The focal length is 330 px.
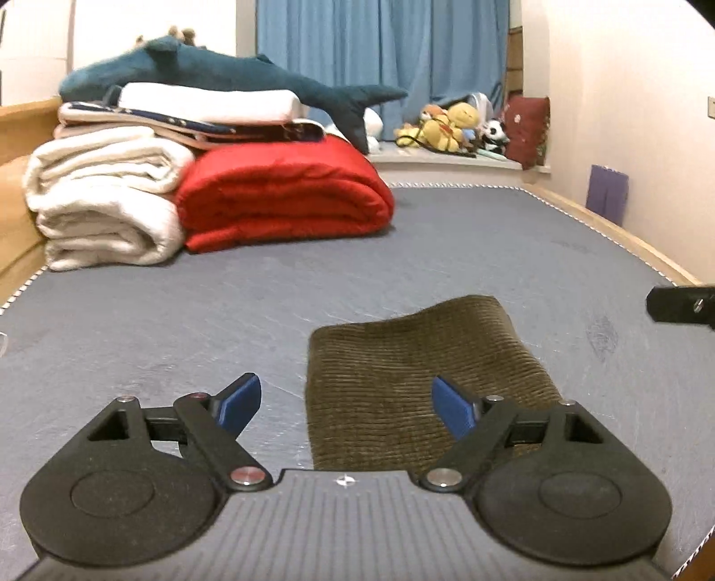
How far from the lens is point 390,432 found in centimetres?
29.9

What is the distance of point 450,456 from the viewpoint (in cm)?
6.8

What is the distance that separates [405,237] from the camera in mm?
888

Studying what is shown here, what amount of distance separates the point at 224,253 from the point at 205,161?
0.848 feet

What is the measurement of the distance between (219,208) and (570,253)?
3.217 feet

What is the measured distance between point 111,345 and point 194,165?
1.723ft

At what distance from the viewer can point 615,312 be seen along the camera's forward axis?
1.772ft

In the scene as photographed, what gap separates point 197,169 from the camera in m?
0.760

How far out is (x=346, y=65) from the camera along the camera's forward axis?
5.129 ft

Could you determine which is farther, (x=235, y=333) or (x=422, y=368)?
(x=235, y=333)

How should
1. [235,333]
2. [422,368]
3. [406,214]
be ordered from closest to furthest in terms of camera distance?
[422,368]
[235,333]
[406,214]

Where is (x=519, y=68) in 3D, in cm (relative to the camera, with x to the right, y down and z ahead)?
(106.1, -141.1, 144.3)

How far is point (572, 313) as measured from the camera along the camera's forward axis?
55.3 cm

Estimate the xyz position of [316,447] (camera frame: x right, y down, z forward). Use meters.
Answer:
(-0.026, 0.139, 0.292)

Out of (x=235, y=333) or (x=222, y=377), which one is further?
(x=235, y=333)

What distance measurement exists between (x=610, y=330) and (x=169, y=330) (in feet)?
2.765

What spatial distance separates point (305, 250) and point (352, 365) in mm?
515

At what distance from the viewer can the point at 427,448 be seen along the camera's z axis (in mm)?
283

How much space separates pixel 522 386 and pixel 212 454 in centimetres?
35.6

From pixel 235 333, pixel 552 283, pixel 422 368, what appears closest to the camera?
pixel 422 368

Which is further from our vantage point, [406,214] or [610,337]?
[406,214]

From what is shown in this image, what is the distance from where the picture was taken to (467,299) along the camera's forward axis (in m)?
0.425

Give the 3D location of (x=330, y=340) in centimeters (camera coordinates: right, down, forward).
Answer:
(-1.6, 4.8, 39.8)
